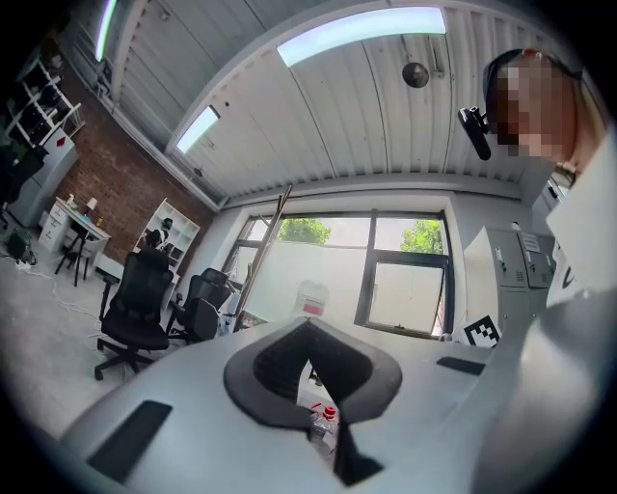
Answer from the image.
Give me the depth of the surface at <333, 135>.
It's 1.50 m away.
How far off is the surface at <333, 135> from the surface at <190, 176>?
Just about 3.33 m.
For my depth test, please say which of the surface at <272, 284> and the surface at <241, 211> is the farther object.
The surface at <241, 211> is farther.
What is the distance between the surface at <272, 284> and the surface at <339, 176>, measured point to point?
About 1.97 m, straight-line.
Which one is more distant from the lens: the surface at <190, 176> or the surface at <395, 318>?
The surface at <190, 176> is the more distant one.
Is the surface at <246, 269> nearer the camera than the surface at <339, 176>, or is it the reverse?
The surface at <339, 176>, it seems.
